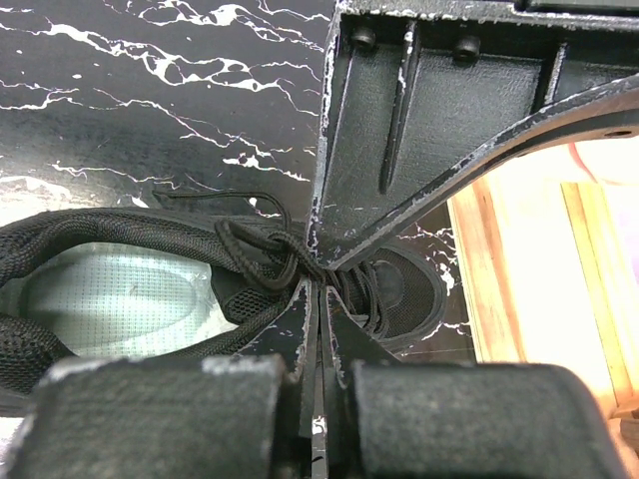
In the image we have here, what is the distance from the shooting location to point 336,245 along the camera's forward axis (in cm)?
13.5

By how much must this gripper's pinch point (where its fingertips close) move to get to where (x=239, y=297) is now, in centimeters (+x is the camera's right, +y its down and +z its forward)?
(-3.2, 0.2, 0.7)

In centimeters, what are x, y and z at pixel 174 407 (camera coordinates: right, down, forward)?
(-1.2, 1.3, 3.2)

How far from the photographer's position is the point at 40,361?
0.111 meters

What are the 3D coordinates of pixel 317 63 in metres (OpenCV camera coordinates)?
(-0.006, -0.161, 0.348)

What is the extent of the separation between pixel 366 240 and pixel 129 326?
116 millimetres

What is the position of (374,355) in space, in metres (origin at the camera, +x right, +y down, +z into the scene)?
(0.011, 0.023, 0.081)

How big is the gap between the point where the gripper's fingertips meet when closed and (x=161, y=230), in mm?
66

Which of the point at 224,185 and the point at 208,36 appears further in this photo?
the point at 208,36

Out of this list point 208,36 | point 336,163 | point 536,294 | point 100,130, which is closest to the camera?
point 336,163

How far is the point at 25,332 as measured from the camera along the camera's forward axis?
10.8 cm

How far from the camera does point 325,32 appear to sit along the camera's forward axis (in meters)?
0.364

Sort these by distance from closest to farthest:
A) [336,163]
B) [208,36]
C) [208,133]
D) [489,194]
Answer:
[336,163], [208,133], [208,36], [489,194]

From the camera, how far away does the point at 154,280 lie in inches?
7.21

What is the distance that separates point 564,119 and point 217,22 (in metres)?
0.286

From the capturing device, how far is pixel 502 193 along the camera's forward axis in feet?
1.167

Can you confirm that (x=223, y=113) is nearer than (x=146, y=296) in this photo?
No

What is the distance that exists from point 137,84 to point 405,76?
215 mm

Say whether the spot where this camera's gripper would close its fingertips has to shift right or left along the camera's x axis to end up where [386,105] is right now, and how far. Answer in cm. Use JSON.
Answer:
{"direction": "right", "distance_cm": 2.1}

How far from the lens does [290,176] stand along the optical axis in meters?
0.303

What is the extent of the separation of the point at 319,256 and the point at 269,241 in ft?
0.090

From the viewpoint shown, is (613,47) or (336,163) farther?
(336,163)

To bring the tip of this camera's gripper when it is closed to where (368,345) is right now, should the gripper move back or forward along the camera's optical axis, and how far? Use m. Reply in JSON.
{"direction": "back", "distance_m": 0.062}

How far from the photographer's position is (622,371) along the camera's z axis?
1.455 ft

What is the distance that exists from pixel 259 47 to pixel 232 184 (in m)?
0.127

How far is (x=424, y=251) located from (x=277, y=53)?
0.215 m

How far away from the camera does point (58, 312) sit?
159 mm
